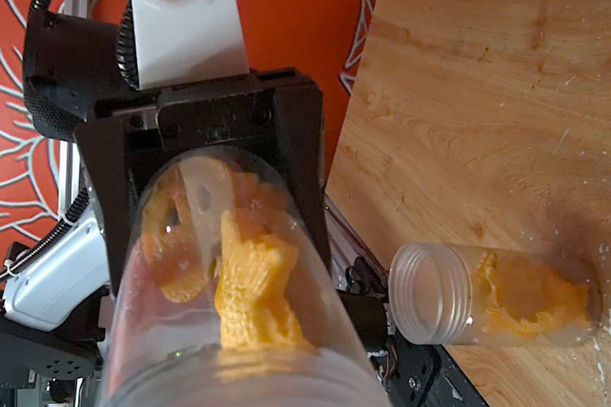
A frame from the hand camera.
camera range to the emptied jar @ <486, 296>:
30.2 centimeters
max dimension of the emptied jar @ <486, 296>:
14.3 centimeters
